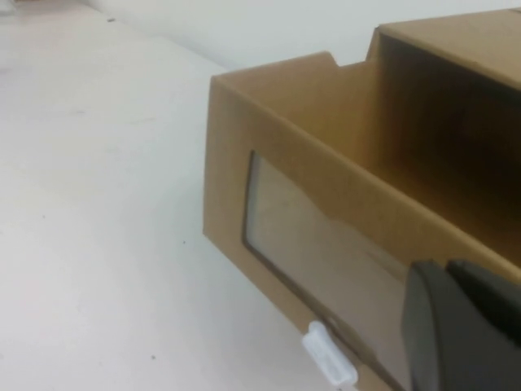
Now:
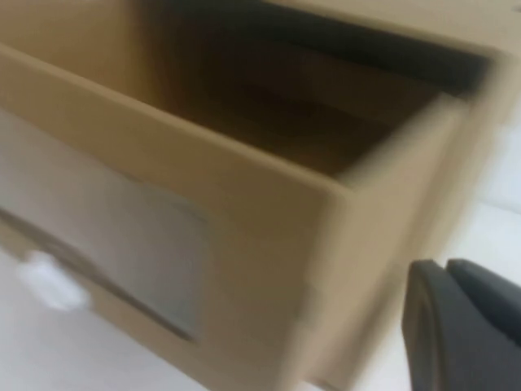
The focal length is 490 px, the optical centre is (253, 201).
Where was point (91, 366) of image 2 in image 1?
out of view
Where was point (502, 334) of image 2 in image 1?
on the gripper
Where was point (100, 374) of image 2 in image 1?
out of view
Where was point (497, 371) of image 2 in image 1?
on the gripper
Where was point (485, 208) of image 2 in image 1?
out of view
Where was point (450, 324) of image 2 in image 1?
on the gripper
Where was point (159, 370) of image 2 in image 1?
out of view
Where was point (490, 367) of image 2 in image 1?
on the gripper
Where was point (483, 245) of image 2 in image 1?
out of view
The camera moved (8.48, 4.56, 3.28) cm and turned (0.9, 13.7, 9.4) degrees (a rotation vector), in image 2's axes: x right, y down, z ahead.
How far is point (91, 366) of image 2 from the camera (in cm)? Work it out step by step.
Same point in image 1: out of view, so can't triangulate
Depth ≈ 39.9 cm
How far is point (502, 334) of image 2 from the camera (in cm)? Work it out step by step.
Same point in image 1: it moves with the camera, so can't triangulate
Depth ≈ 8.0 cm
